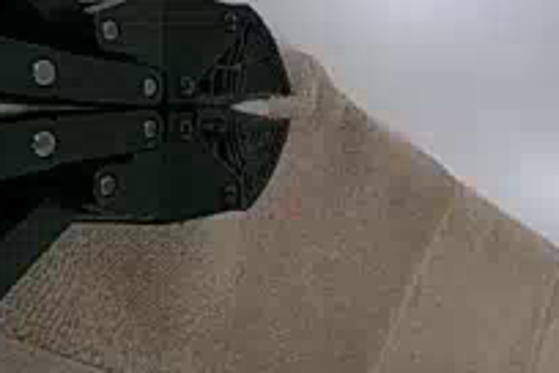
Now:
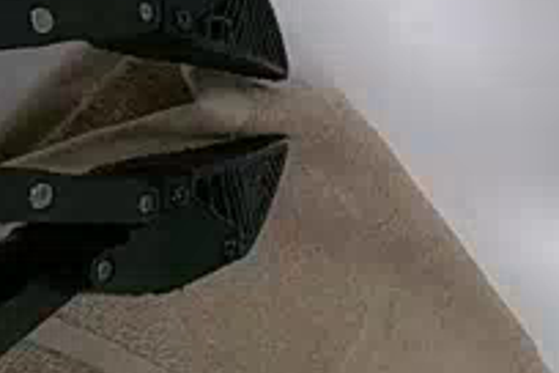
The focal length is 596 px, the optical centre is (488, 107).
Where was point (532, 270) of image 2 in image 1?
out of view
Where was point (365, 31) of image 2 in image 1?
out of view
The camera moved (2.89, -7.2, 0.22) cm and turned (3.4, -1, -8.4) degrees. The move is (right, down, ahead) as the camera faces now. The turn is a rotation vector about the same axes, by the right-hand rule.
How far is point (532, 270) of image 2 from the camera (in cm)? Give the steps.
Match in image 1: out of view, so can't triangulate
Depth ≈ 48.6 cm
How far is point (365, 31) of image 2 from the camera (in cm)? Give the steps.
Match in image 1: out of view, so can't triangulate
Depth ≈ 29.2 cm
